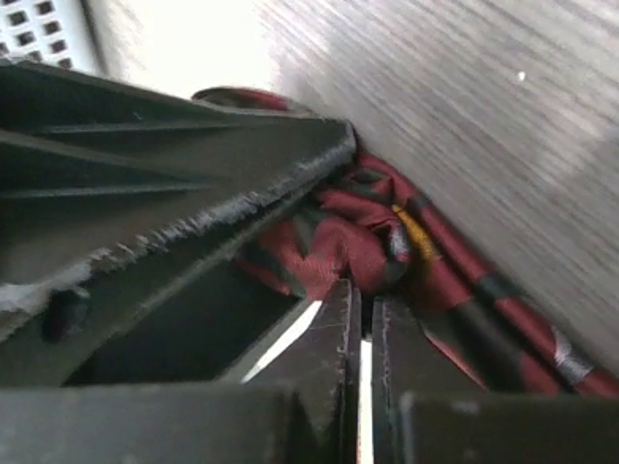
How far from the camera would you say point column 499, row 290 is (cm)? 12.2 cm or so.
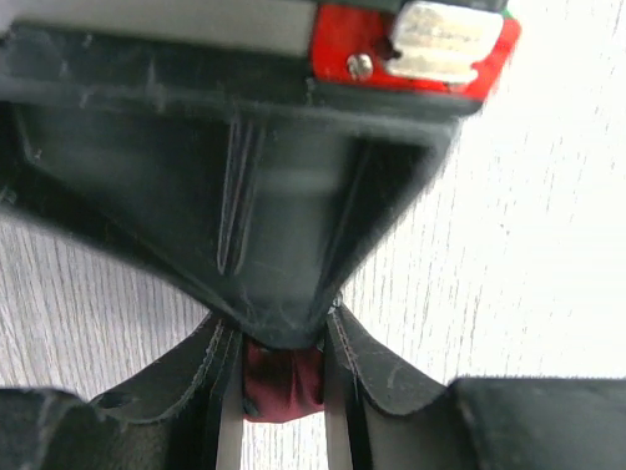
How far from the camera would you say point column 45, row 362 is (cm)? 15.8 cm or so.
